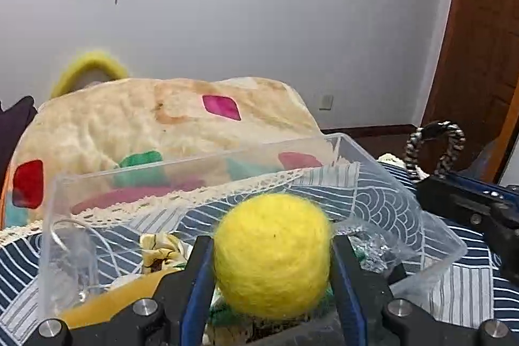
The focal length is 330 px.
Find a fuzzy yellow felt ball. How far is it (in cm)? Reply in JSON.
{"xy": [271, 254], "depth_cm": 11.0}
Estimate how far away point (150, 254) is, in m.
0.18
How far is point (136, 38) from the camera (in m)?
1.29
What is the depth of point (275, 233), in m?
0.11
